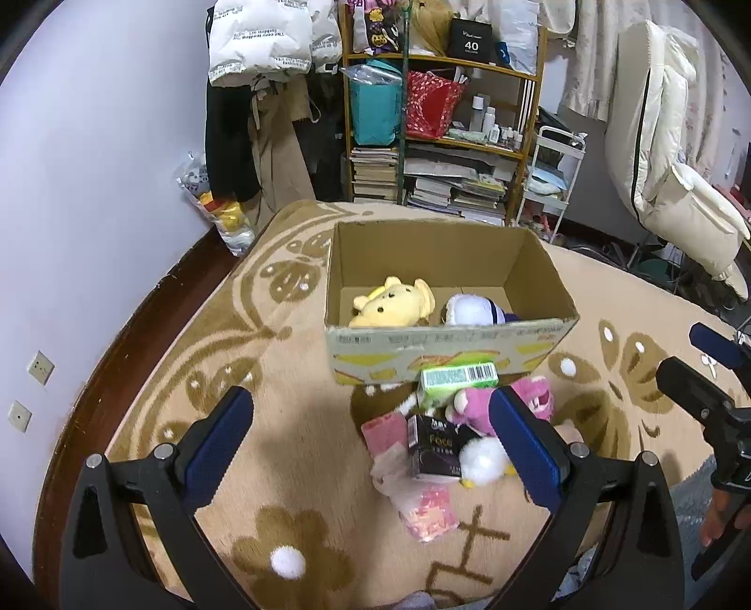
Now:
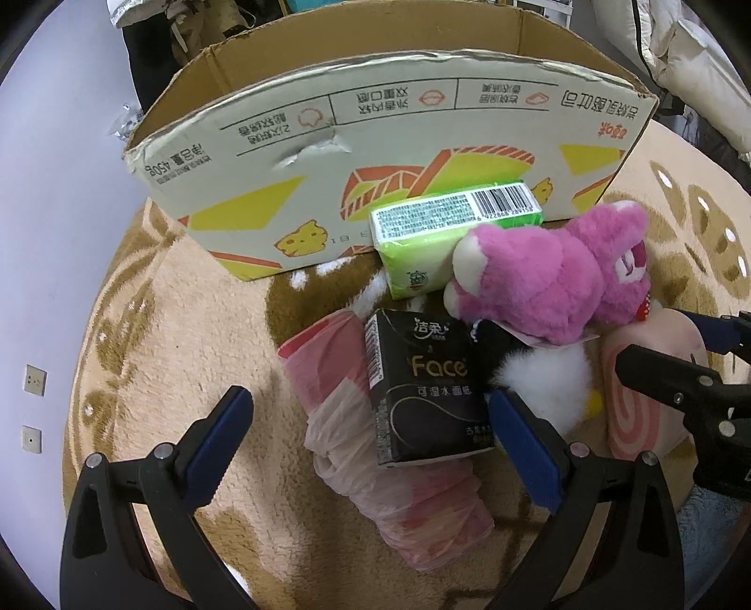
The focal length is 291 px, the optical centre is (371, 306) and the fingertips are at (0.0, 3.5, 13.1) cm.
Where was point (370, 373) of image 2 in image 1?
[409, 440]
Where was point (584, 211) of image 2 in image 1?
[529, 369]
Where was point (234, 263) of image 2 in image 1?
[342, 376]
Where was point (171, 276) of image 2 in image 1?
[277, 365]
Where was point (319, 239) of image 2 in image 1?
[391, 375]
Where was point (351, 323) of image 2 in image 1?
[401, 418]
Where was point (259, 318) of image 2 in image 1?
[345, 405]
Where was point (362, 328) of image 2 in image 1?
[406, 420]
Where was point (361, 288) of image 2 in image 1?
[403, 400]
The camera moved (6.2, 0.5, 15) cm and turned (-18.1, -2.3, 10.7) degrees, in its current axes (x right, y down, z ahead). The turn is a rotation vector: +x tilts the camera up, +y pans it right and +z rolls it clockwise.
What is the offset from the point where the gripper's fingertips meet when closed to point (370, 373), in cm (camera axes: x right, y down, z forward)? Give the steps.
In image 1: (409, 440)
Lens distortion: too large to triangulate
Depth by eye ≈ 11.9 cm
Right of the camera = (x - centre x) · depth / focal length = (370 - 371) · 11.9 / 291 = 0.0 cm
Down from the camera = (y - centre y) · depth / focal length = (373 - 306) · 11.9 / 291 = 2.7 cm
From the fingertips = (right, down, depth) - fingertips = (0.0, 2.7, 11.9) - (0.0, 3.5, 13.1) = (0.0, -0.8, -1.2) cm
Between the fingers? yes
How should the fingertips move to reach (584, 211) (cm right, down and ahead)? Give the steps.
In image 1: (529, 369)
Lens distortion: too large to triangulate
Depth by eye ≈ 14.9 cm
Right of the camera ≈ 14.4 cm
Down from the camera ≈ -6.4 cm
From the fingertips = (right, down, depth) - fingertips = (14.4, -6.4, 14.9) - (0.0, 3.5, 13.1) = (14.4, -9.9, 1.8) cm
Between the fingers? no
